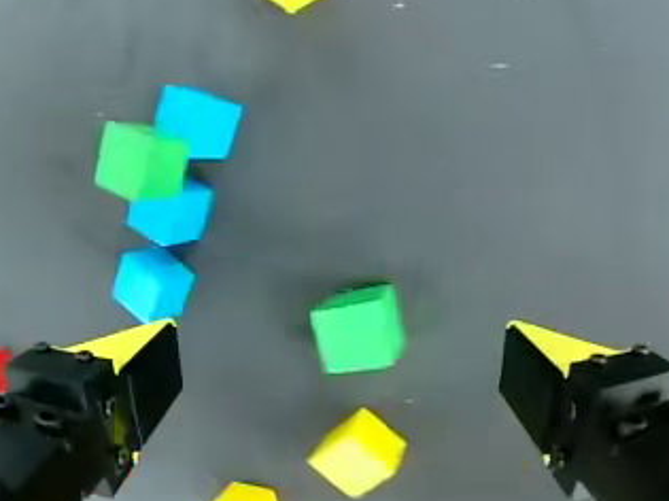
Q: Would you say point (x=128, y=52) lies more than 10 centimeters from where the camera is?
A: Yep
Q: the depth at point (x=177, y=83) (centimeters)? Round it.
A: 23 centimeters.
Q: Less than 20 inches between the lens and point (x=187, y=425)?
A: Yep
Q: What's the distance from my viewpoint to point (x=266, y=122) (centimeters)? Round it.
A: 22 centimeters or so.
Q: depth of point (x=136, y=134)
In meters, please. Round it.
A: It's roughly 0.17 meters from the lens.
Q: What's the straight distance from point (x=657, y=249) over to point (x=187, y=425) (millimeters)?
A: Somewhere around 287 millimeters.
